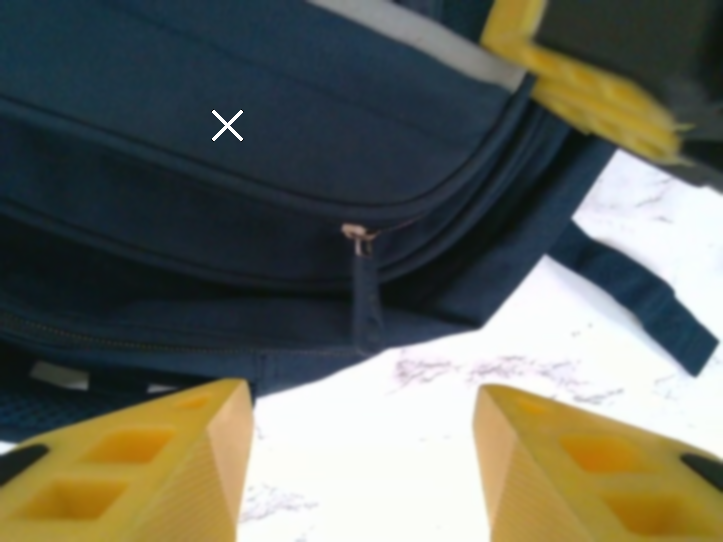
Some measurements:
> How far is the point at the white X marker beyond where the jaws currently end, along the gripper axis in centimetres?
5.1
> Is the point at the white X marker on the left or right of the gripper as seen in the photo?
left
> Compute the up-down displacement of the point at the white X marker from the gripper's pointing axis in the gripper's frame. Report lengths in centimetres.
up by 5.5
